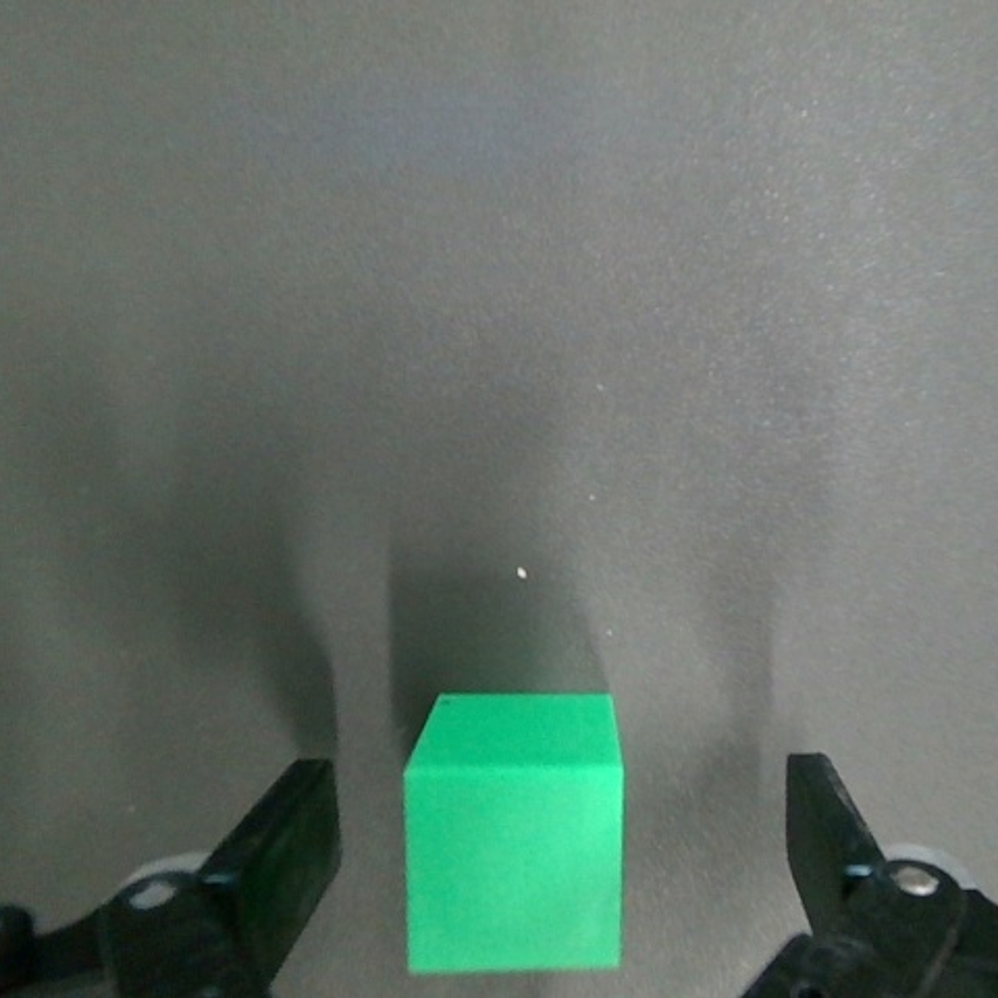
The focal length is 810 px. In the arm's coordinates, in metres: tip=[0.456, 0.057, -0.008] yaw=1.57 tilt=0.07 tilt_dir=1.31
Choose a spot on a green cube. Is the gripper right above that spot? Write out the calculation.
Green cube: pixel (514, 774)
Where the gripper would land: (565, 812)
Error right in the image ≈ -0.007 m
Error up in the image ≈ 0.025 m
Image right, in the arm's axes = (cos(yaw), sin(yaw)) = (cos(1.57), sin(1.57)) = (0.001, 1.000)
Image up, in the arm's axes = (-sin(yaw), cos(yaw)) = (-1.000, 0.001)
Move = error right * image right + error up * image up = -0.007 * (0.001, 1.000) + 0.025 * (-1.000, 0.001) = (-0.025, -0.007) m
Goal = tip + move = (0.456, 0.057) + (-0.025, -0.007) = (0.431, 0.050) m
Distance to move = sqrt((-0.025)^2 + (-0.007)^2) = 0.026 m
Lined up (within 0.02 m)? 0.026 >= 0.02, so no
